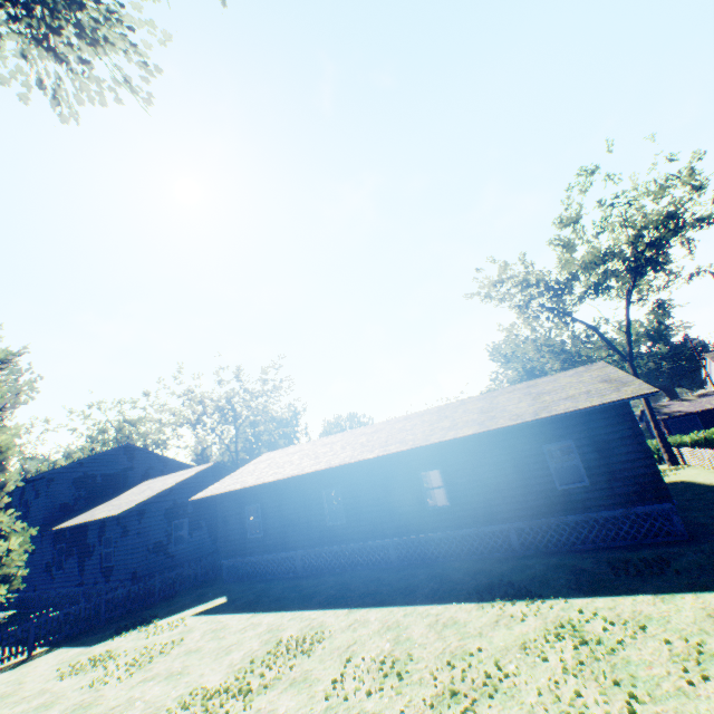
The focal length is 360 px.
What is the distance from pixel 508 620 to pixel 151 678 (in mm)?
9090

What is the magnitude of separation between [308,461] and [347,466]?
254cm

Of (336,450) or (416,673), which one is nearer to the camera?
(416,673)

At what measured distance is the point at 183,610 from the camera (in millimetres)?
15102

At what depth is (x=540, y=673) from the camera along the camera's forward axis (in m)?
6.17

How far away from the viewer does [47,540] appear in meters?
23.0

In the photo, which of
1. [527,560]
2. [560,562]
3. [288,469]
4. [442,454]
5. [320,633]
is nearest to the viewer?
[320,633]

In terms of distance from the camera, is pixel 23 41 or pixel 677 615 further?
pixel 23 41

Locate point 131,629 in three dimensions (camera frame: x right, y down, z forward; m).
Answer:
(-8.69, 10.49, 13.73)

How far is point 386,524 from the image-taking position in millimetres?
15531

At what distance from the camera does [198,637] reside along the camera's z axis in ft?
37.7

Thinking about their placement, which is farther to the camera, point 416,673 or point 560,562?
point 560,562

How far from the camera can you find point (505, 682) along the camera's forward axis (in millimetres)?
6121

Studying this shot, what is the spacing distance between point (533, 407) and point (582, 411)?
1.98 meters

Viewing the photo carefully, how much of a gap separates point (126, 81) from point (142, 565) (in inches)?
908

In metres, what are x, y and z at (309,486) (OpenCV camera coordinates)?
(-2.35, 6.44, 17.69)

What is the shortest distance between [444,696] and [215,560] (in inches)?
753

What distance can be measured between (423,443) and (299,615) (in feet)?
23.7

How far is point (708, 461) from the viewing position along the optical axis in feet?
73.1

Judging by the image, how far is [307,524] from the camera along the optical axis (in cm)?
1733

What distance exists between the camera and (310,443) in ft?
76.4

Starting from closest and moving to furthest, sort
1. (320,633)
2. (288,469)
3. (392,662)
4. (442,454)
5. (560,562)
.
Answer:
(392,662)
(320,633)
(560,562)
(442,454)
(288,469)

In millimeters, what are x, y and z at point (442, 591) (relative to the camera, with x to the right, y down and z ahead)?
(2632, 7241, 11008)
